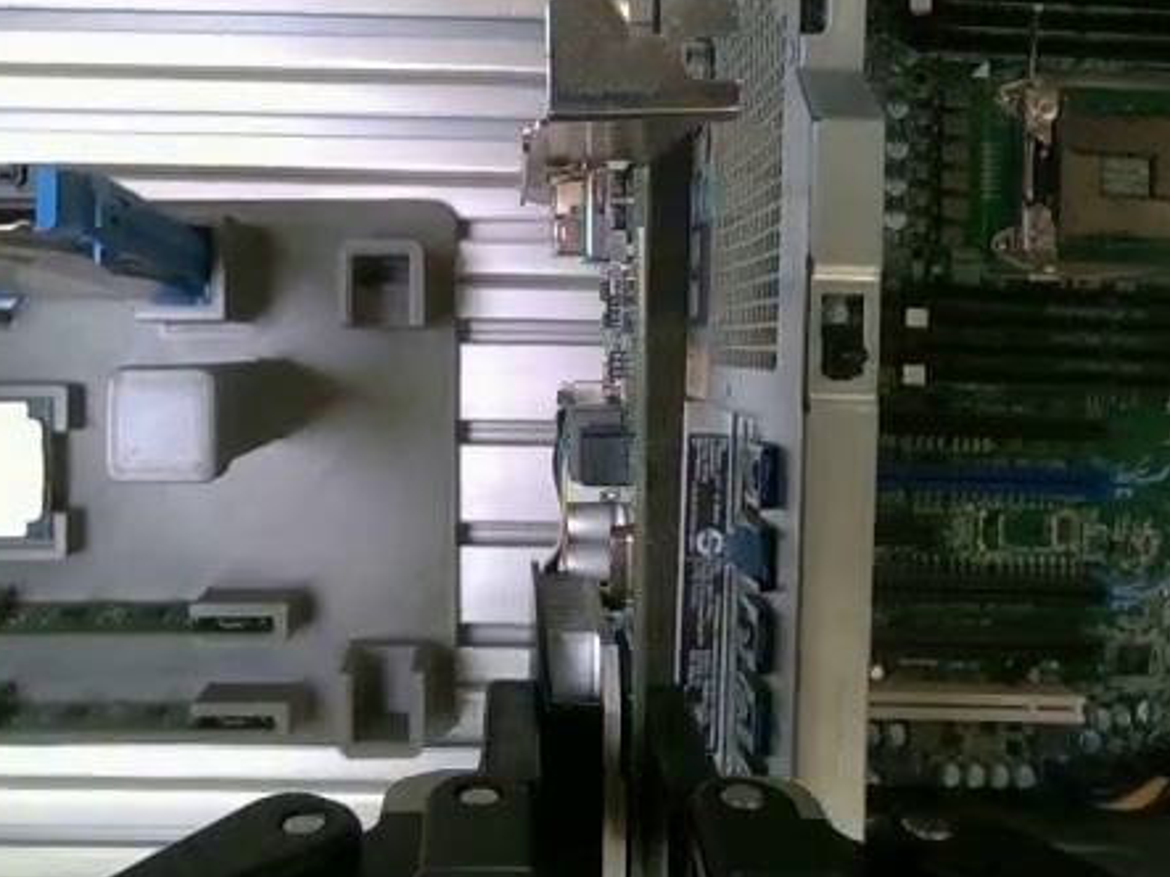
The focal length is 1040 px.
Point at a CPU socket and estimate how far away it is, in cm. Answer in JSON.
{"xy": [1139, 167], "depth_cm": 39.1}
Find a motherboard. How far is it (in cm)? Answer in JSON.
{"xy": [1115, 537], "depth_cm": 38.8}
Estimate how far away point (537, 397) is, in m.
0.409
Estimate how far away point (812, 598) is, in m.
0.234
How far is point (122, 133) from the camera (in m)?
0.407
